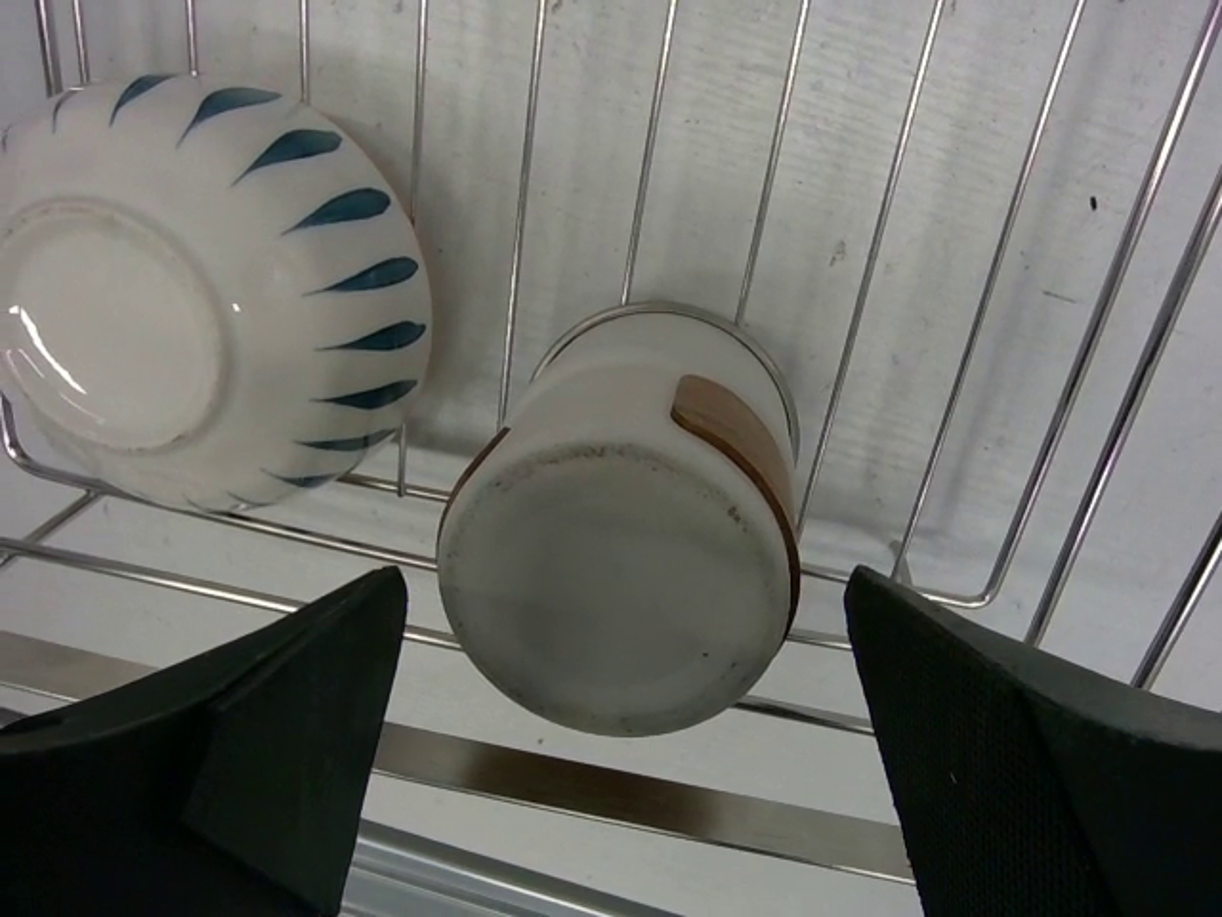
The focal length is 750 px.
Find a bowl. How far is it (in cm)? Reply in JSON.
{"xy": [214, 285], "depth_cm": 15.6}
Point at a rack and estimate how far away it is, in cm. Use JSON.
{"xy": [774, 830], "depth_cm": 15.2}
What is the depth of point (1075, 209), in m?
0.20
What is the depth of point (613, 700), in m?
0.14
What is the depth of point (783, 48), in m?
0.20
